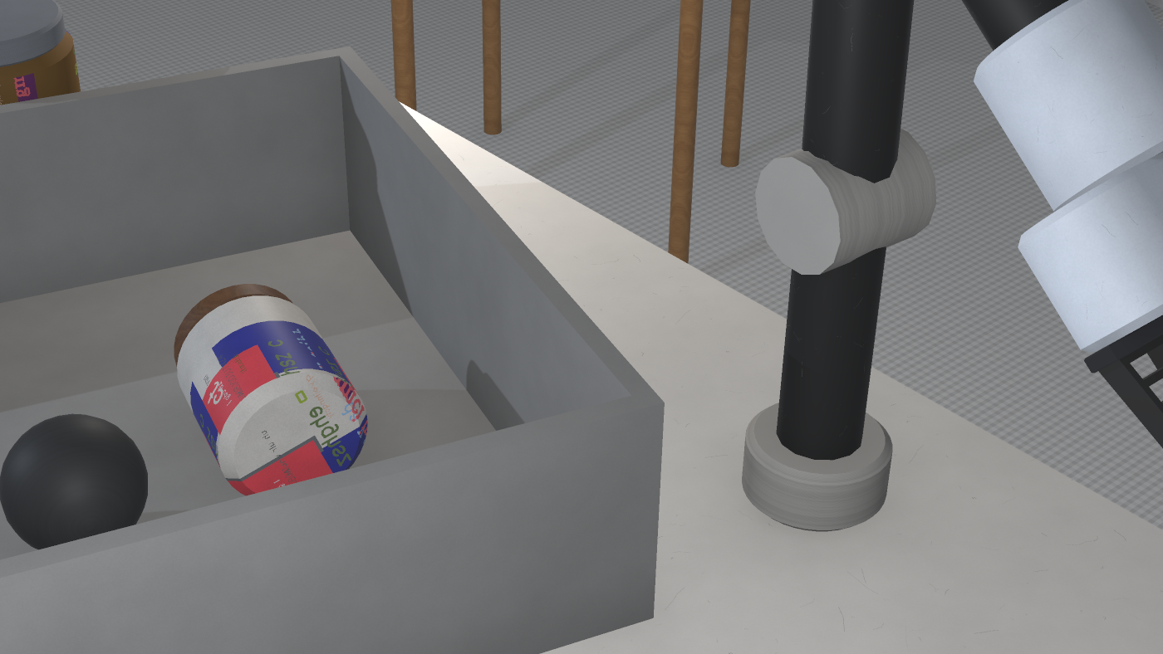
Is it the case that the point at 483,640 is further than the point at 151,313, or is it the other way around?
the point at 151,313

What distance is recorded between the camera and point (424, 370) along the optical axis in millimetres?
970

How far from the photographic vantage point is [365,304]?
40.42 inches

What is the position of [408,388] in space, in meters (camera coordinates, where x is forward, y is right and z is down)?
(0.955, -0.093, 0.033)

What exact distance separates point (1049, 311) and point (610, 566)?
1.711 meters

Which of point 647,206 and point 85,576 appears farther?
point 647,206

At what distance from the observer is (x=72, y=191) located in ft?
3.300

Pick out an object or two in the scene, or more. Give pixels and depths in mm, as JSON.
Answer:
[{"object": "ball", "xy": [72, 480], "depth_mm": 794}]

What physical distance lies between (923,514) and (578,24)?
2.378 meters

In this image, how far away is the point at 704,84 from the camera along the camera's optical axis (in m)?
2.959

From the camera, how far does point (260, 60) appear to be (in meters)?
3.011

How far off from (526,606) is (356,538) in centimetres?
9.7

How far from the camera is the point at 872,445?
2.838 feet

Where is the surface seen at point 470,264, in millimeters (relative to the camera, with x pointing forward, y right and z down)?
(903, -56, -32)

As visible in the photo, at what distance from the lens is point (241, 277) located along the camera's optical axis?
1049 millimetres

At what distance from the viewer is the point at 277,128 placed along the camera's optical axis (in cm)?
104.2

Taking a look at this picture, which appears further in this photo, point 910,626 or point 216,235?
point 216,235

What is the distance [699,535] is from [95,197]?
40.8 cm
